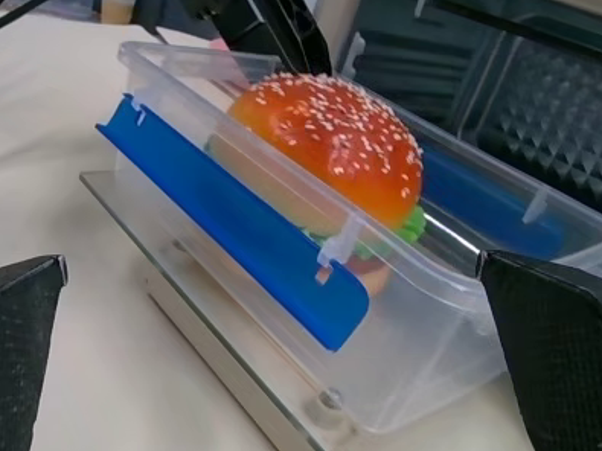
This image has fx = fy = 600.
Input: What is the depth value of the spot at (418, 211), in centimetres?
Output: 23.5cm
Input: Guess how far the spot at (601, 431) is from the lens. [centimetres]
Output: 7.3cm
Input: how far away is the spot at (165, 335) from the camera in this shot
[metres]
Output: 0.291m
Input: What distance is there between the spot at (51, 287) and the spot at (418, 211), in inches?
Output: 6.5in
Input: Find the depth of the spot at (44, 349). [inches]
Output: 3.6in
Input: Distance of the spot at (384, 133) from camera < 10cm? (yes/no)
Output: No
